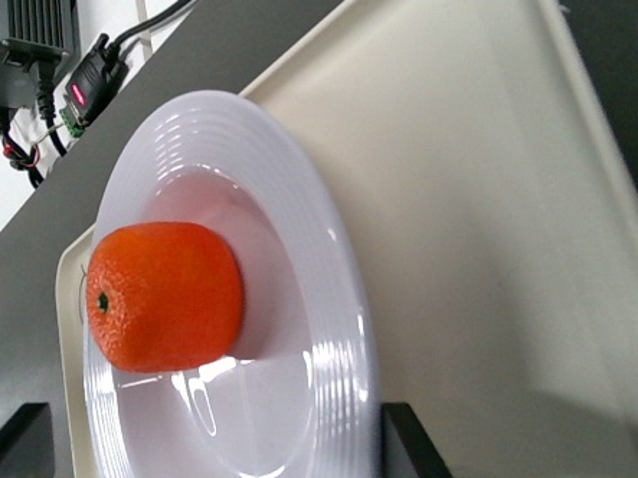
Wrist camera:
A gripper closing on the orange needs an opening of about 6.6 centimeters.
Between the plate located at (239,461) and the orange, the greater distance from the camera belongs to the plate.
